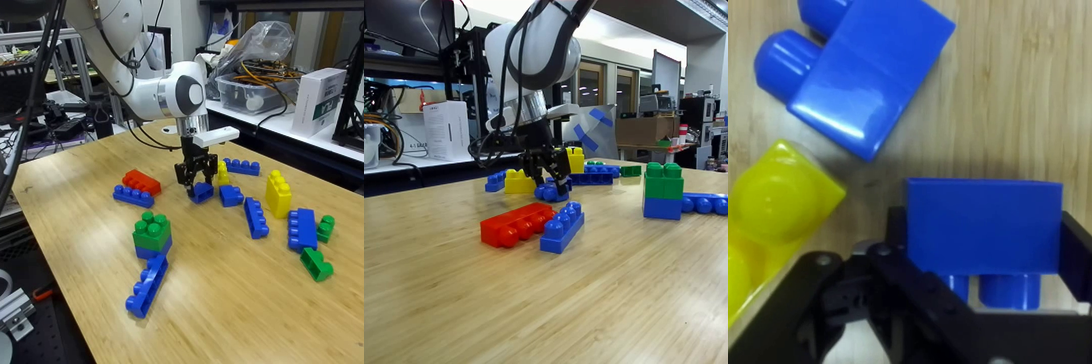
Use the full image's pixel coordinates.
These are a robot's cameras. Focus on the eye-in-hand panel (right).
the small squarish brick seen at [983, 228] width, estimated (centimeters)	6.0
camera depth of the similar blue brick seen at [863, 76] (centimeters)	13.7
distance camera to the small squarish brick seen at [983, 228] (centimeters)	13.9
